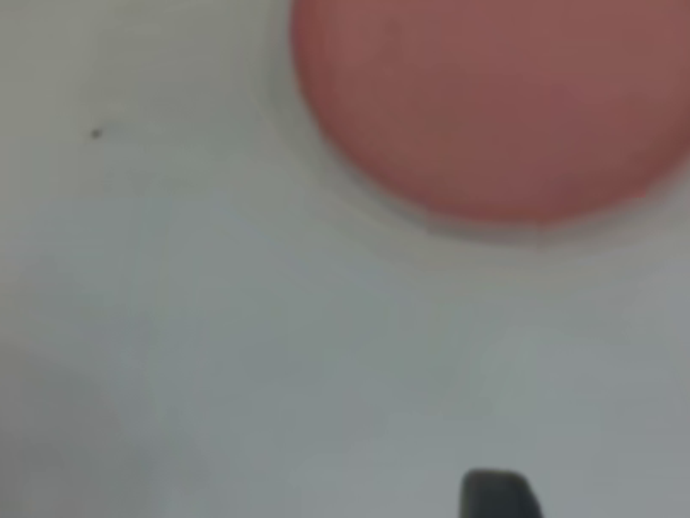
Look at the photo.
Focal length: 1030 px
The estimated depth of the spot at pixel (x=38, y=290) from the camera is 18.9in.
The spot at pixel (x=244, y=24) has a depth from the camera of 20.4in.
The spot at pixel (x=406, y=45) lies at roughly 19.6in from the camera.
